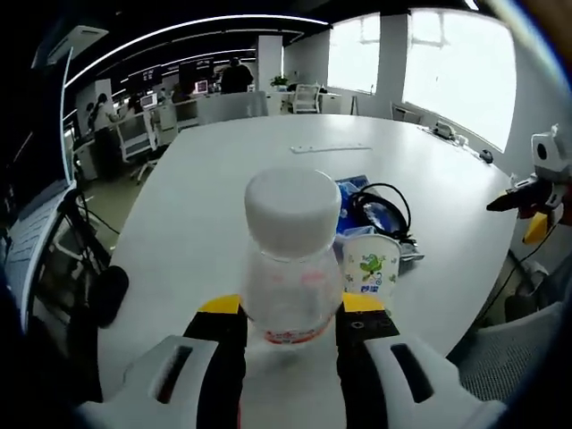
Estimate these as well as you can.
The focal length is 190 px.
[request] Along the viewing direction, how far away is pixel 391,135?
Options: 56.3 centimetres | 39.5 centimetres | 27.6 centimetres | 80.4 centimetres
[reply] 80.4 centimetres
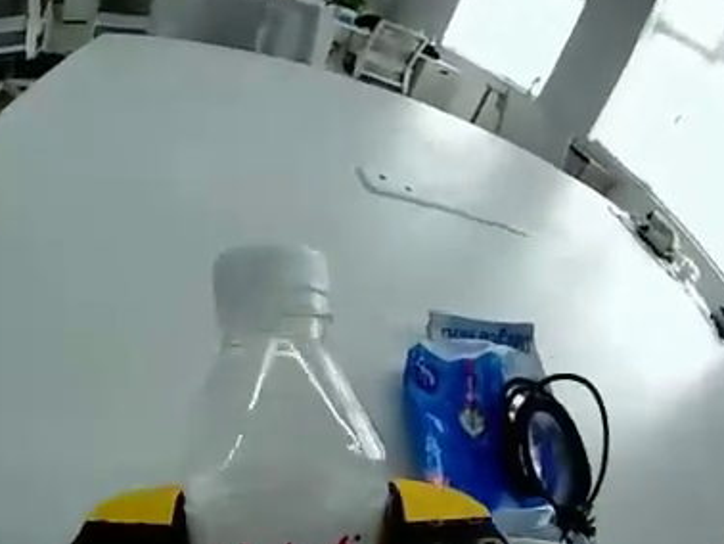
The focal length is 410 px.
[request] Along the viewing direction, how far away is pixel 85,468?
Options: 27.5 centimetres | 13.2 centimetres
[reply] 13.2 centimetres
